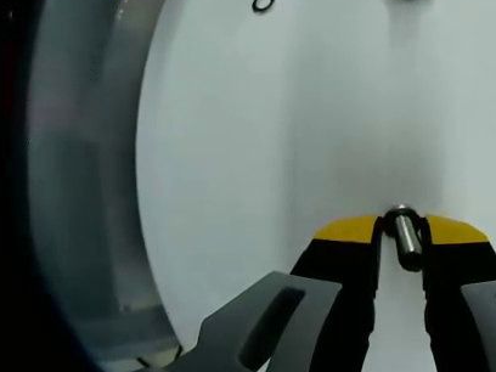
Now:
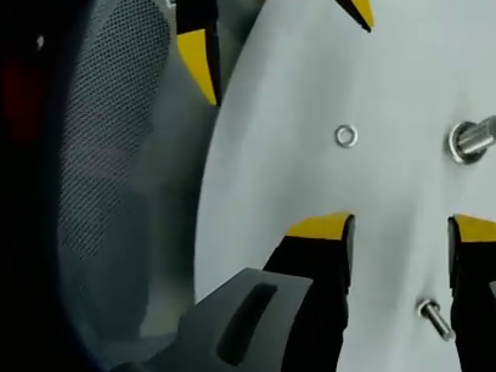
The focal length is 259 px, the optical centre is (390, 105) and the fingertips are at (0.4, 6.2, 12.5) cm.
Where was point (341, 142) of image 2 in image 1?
[260, 8]
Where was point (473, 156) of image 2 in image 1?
out of view
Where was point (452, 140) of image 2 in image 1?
out of view
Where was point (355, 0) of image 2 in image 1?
out of view
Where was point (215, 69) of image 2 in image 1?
out of view
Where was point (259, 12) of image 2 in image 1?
out of view
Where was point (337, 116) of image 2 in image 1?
out of view
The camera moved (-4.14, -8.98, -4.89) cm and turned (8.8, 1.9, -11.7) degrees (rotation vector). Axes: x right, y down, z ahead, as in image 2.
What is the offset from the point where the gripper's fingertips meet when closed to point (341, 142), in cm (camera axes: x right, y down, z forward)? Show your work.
In image 1: (260, 8)
Lens distortion: too large to triangulate
Depth ≈ 21.2 cm
Right of the camera = (x − centre x) × depth ÷ focal length = (341 − 390) × 21.2 ÷ 259 = -4.0 cm
Down from the camera = (y − centre y) × depth ÷ focal length = (142 − 105) × 21.2 ÷ 259 = 3.0 cm
Offset = (right, down, depth) − fingertips = (-4.0, 3.0, 21.2) − (0.4, 6.2, 12.5) = (-4.4, -3.2, 8.7) cm
Between the fingers? no
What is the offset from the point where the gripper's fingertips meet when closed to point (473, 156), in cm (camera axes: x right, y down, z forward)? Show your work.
In image 1: out of view, so can't triangulate
Depth ≈ 20.6 cm
Right of the camera ≈ 6.9 cm
Down from the camera ≈ 4.2 cm
Offset = (right, down, depth) − fingertips = (6.9, 4.2, 20.6) − (0.4, 6.2, 12.5) = (6.5, -2.0, 8.1) cm
Between the fingers? no
